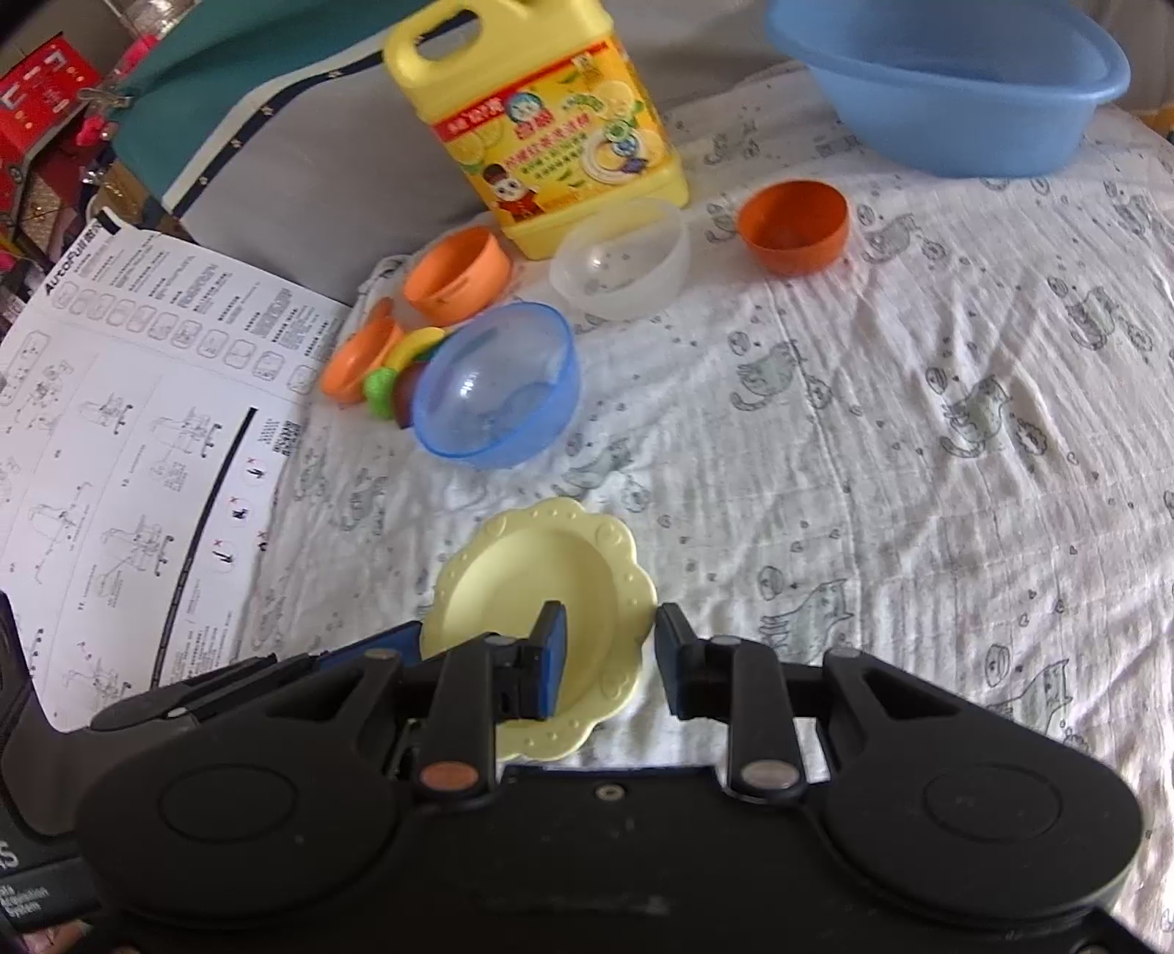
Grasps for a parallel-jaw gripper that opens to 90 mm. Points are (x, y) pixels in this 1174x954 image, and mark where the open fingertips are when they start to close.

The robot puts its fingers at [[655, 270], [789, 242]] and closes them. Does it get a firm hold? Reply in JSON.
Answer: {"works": false, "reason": "slips"}

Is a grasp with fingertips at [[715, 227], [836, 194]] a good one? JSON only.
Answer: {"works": false, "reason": "slips"}

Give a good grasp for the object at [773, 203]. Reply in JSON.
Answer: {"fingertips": [[732, 262], [872, 234]]}

